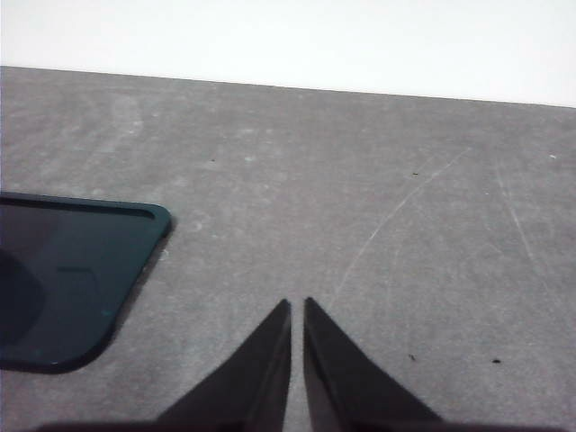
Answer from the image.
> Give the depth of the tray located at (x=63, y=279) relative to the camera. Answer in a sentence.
The z-distance from the camera to the tray located at (x=63, y=279) is 0.279m.
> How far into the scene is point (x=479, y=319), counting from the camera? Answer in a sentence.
Looking through the camera, point (x=479, y=319) is about 0.282m away.
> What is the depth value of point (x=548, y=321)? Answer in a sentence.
Point (x=548, y=321) appears at a camera distance of 0.284m.
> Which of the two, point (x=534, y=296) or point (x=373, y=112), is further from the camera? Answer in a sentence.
Between point (x=534, y=296) and point (x=373, y=112), the one lying at greater depth is point (x=373, y=112).
